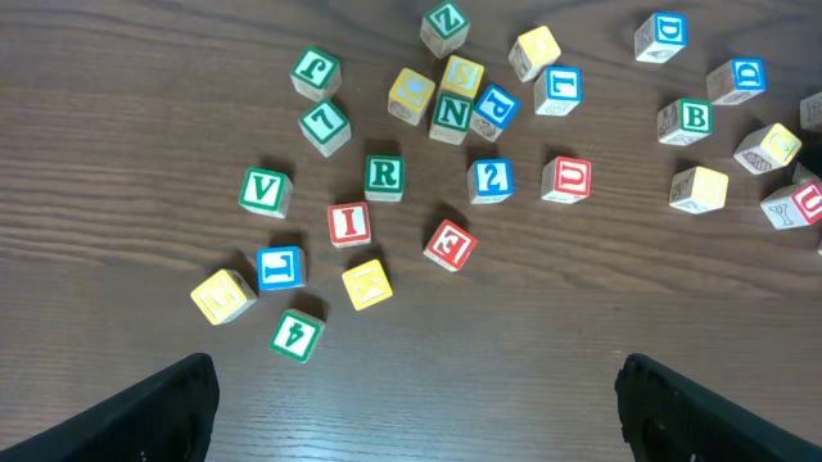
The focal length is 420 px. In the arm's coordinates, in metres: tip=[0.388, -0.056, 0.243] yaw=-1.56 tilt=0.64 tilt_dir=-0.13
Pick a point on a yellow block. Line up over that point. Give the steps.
Yellow block: pixel (369, 290)
Spot straight below the gripper: (378, 325)
Offset right in the image ≈ -0.009 m
Offset up in the image ≈ 0.027 m
Image right, in the arm's axes = (cos(yaw), sin(yaw)) = (cos(-1.56), sin(-1.56)) = (0.011, -1.000)
Image up, in the arm's axes = (-sin(yaw), cos(yaw)) = (1.000, 0.011)
Move = offset right * image right + offset up * image up = -0.009 * (0.011, -1.000) + 0.027 * (1.000, 0.011) = (0.027, 0.009) m
Target = tip + move = (0.388, -0.056) + (0.027, 0.009) = (0.415, -0.047) m
Distance to move = sqrt(0.027^2 + 0.009^2) = 0.028 m
Lined up before moving (within 0.02 m)? 0.028 >= 0.02, so no
